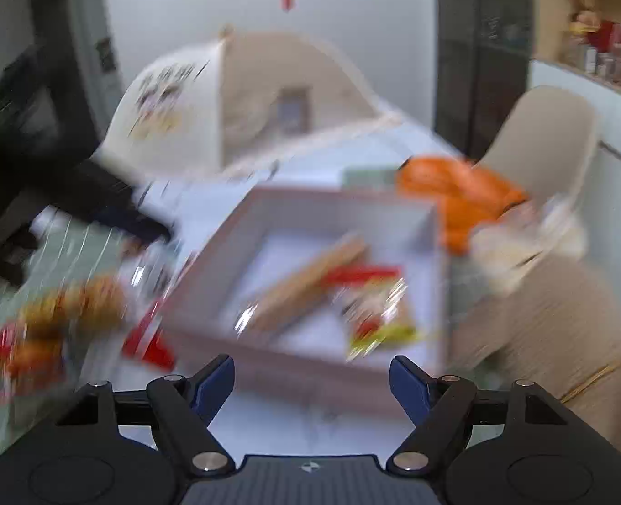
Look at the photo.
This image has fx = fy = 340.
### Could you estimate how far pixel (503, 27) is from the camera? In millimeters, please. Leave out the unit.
1185

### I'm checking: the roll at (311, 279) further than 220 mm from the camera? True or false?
True

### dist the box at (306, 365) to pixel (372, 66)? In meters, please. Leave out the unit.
1.937

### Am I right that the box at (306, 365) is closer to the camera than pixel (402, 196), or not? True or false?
True

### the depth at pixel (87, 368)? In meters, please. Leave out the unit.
0.264

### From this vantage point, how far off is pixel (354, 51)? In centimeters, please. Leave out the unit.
166.7

